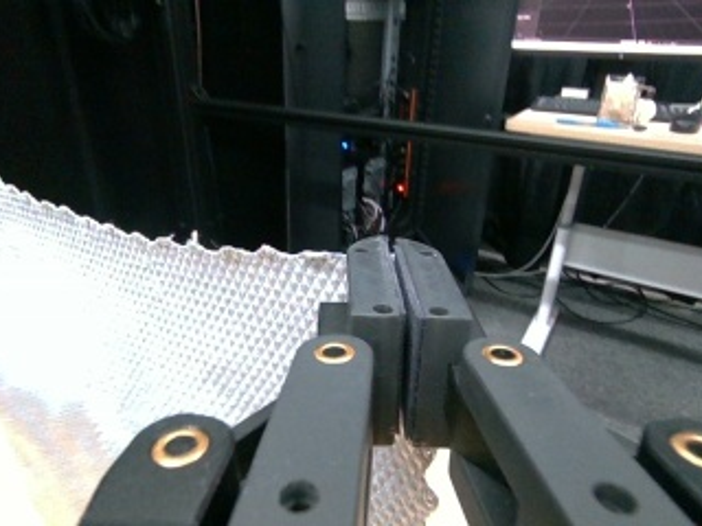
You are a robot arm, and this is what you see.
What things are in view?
Gripper, silvery sheet, black bar, desk, monitor, cables, floor
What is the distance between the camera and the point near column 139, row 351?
Depth: 0.19 meters.
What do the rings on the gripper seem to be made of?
Brass-coloured metal
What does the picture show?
A dark gripper with its jaws closed is in front of a shiny, textured silvery sheet, with a desk and dark equipment racks in the background.
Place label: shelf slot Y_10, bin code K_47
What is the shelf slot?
The shelf slot is Y_10.
